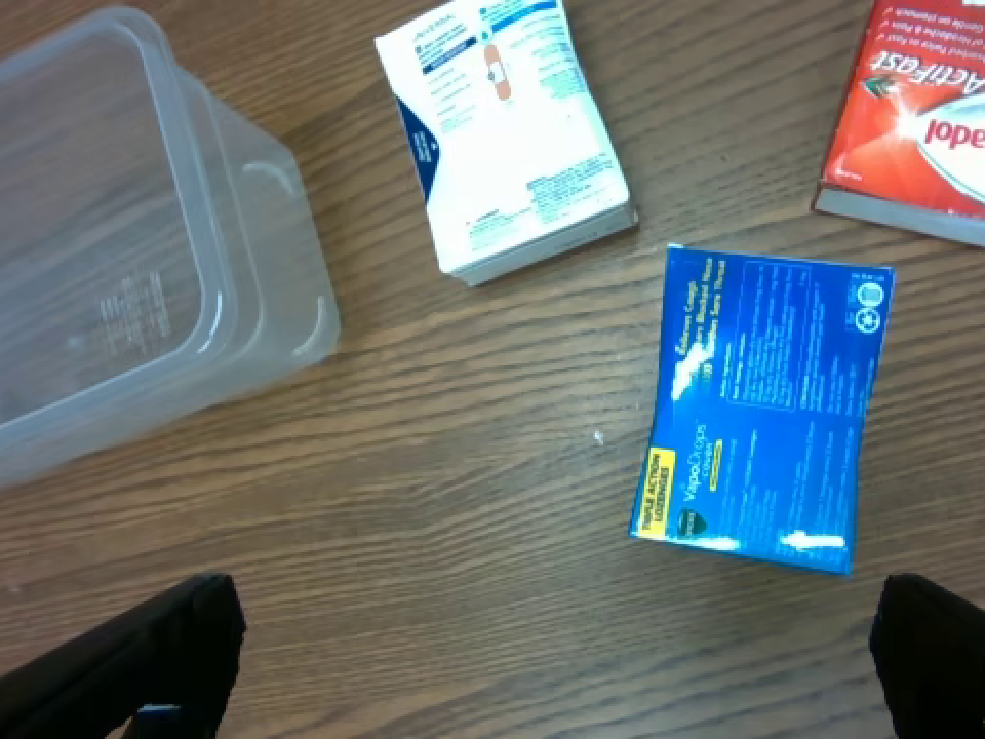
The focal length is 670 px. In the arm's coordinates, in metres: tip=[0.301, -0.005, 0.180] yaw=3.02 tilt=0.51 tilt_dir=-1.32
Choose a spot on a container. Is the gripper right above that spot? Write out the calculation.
Container: at (113, 284)
Where the gripper would land: (634, 480)
Error right in the image ≈ -0.274 m
Error up in the image ≈ 0.086 m
Image right, in the arm's axes = (cos(yaw), sin(yaw)) = (cos(3.02), sin(3.02)) = (-0.993, 0.121)
Image up, in the arm's axes = (-sin(yaw), cos(yaw)) = (-0.121, -0.993)
Move = error right × image right + error up × image up = -0.274 × (-0.993, 0.121) + 0.086 × (-0.121, -0.993) = (0.262, -0.119) m
New position = tip + move = (0.301, -0.005) + (0.262, -0.119) = (0.563, -0.124) m
Length of the move = √(0.262² + (-0.119)²) = 0.288 m
Lined up (within 0.02 m)? 0.288 ≥ 0.02, so no
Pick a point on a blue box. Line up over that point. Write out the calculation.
Blue box: at (774, 321)
Where the gripper would land: (634, 480)
Error right in the image ≈ 0.050 m
Error up in the image ≈ 0.059 m
Image right, in the arm's axes = (cos(yaw), sin(yaw)) = (cos(3.02), sin(3.02)) = (-0.993, 0.121)
Image up, in the arm's axes = (-sin(yaw), cos(yaw)) = (-0.121, -0.993)
Move = error right × image right + error up × image up = 0.050 × (-0.993, 0.121) + 0.059 × (-0.121, -0.993) = (-0.057, -0.053) m
New position = tip + move = (0.301, -0.005) + (-0.057, -0.053) = (0.244, -0.058) m
Length of the move = √((-0.057)² + (-0.053)²) = 0.078 m
Lined up to begin with (within 0.02 m)? 0.078 ≥ 0.02, so no
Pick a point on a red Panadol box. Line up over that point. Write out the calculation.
Red Panadol box: at (967, 60)
Where the gripper would land: (634, 480)
Error right in the image ≈ 0.117 m
Error up in the image ≈ 0.150 m
Image right, in the arm's axes = (cos(yaw), sin(yaw)) = (cos(3.02), sin(3.02)) = (-0.993, 0.121)
Image up, in the arm's axes = (-sin(yaw), cos(yaw)) = (-0.121, -0.993)
Move = error right × image right + error up × image up = 0.117 × (-0.993, 0.121) + 0.150 × (-0.121, -0.993) = (-0.134, -0.135) m
New position = tip + move = (0.301, -0.005) + (-0.134, -0.135) = (0.167, -0.140) m
Length of the move = √((-0.134)² + (-0.135)²) = 0.190 m
Lined up to begin with (within 0.02 m)? 0.190 ≥ 0.02, so no
